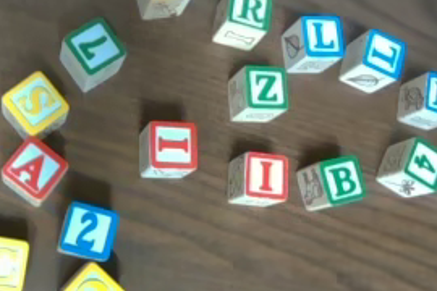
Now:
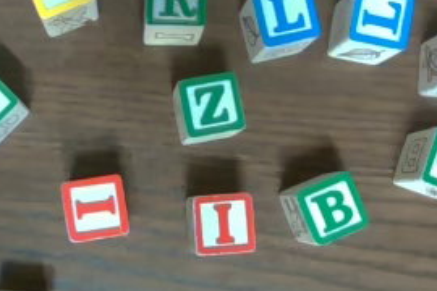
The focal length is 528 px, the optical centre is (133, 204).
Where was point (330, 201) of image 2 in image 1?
[342, 174]
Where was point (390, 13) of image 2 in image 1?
[390, 54]
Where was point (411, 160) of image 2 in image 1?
[392, 161]
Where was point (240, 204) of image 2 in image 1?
[279, 163]
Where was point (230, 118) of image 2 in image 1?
[278, 100]
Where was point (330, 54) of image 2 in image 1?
[341, 78]
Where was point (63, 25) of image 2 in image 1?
[159, 10]
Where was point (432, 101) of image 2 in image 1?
[405, 126]
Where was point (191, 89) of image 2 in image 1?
[254, 73]
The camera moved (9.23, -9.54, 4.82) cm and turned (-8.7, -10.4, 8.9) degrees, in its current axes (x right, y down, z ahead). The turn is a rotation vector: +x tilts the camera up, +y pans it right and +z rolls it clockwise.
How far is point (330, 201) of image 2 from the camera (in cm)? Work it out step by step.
Same point in image 1: (342, 174)
Lens distortion: small
Without the rotation = (342, 174) rotated by (8.7, 10.4, -8.9) degrees = (455, 41)
Shift in y = 41 - 201 = -160 px
Pixels from centre = 41 - 204 = -163 px
Depth = (focal length * move down - pixels from centre * move ahead) / shift = (528 * (-9.54) - (-163) * 4.82) / (-160) = (-5037.12 - (-785.66)) / (-160) = -4251.46 / (-160) = 26.6 cm
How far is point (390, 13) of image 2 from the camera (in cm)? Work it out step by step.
Same point in image 1: (390, 54)
Lens distortion: small
Without the rotation = (390, 54) rotated by (8.7, 10.4, -8.9) degrees = (505, -116)
Shift in y = -116 - 13 = -129 px
Pixels from centre = -116 - 204 = -320 px
Depth = (focal length * move down - pixels from centre * move ahead) / shift = (528 * (-9.54) - (-320) * 4.82) / (-129) = (-5037.12 - (-1542.4)) / (-129) = -3494.72 / (-129) = 27.1 cm
